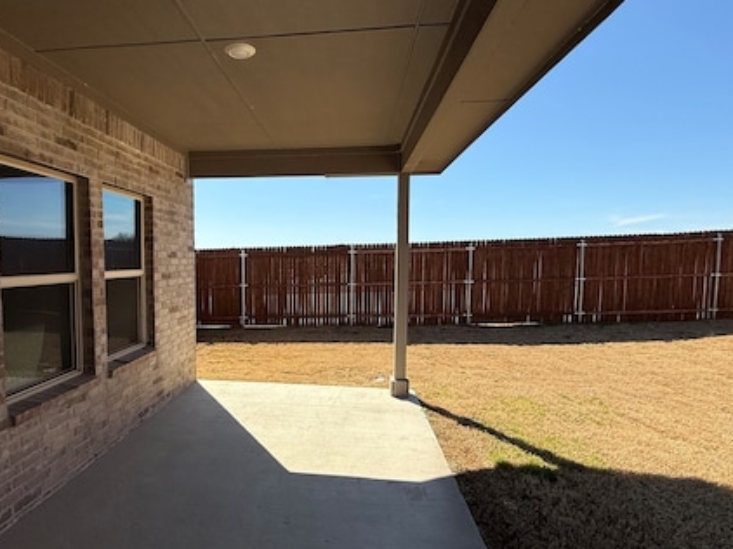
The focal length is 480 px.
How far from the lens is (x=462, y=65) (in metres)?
2.55

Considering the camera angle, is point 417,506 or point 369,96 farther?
point 369,96

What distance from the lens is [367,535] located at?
106 inches

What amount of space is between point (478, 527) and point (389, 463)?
957mm

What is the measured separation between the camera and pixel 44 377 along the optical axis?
3.10 meters

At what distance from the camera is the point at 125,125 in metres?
4.01

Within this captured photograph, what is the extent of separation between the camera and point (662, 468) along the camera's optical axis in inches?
158

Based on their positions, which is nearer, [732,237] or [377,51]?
[377,51]

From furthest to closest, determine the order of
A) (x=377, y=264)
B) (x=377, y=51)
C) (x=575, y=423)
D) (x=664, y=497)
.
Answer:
(x=377, y=264) > (x=575, y=423) > (x=664, y=497) > (x=377, y=51)

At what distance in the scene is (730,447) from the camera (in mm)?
4567

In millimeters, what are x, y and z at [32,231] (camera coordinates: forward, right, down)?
(2947, -2265, -289)

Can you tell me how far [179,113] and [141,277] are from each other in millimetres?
1749

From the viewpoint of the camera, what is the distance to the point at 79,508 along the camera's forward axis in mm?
2729

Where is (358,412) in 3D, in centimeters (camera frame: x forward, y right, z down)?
(494, -11, 144)

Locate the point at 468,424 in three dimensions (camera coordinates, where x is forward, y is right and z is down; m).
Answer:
(4.81, 0.95, 1.48)

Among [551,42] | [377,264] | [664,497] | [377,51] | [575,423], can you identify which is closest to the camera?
[551,42]

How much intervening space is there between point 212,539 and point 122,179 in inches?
118

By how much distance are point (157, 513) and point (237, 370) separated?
14.2 feet

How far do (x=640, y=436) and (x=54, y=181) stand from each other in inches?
213

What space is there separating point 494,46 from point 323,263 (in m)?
9.26

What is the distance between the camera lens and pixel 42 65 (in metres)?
2.75

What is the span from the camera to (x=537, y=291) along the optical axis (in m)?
11.8

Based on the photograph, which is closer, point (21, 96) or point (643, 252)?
point (21, 96)
